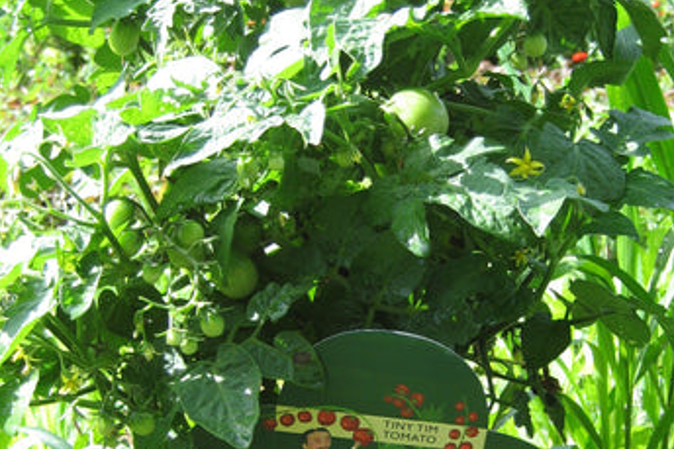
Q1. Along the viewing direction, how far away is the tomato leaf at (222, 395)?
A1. around 32.1 inches

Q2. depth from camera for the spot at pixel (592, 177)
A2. around 32.8 inches

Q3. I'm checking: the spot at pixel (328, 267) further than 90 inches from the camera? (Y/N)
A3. N

